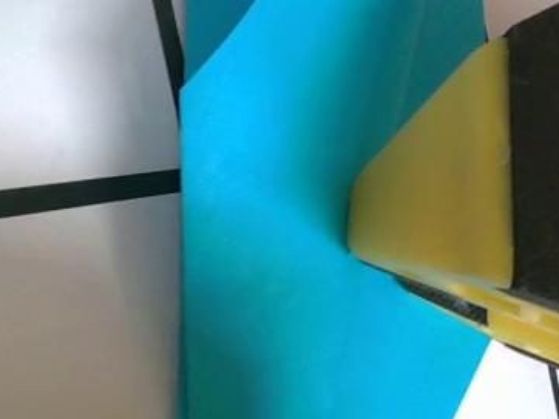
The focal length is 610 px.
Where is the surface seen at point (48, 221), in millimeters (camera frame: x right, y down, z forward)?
(-34, 2, 91)

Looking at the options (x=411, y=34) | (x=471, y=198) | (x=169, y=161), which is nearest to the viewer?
(x=471, y=198)

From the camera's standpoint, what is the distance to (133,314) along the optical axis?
3.78 inches

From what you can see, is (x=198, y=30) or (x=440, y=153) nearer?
(x=440, y=153)

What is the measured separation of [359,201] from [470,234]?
3.8 centimetres

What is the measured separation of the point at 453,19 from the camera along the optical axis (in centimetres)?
16.1

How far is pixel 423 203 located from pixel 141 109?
0.048m

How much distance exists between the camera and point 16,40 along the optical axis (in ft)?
0.303

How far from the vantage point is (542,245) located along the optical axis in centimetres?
7.3

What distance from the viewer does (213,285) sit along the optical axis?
0.105 metres

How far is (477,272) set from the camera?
7.8 cm

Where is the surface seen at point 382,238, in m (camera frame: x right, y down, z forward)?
(0.018, 0.005, 0.105)

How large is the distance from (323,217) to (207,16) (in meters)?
0.043

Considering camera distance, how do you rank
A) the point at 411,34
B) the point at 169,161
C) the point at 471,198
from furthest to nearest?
the point at 411,34 → the point at 169,161 → the point at 471,198

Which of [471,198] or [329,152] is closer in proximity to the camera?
[471,198]

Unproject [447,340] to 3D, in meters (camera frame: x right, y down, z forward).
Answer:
(0.038, 0.030, 0.137)

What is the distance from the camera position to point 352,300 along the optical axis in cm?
12.1

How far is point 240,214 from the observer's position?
10.9 centimetres

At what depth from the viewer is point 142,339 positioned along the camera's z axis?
0.096 meters

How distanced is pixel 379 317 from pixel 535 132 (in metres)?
0.059
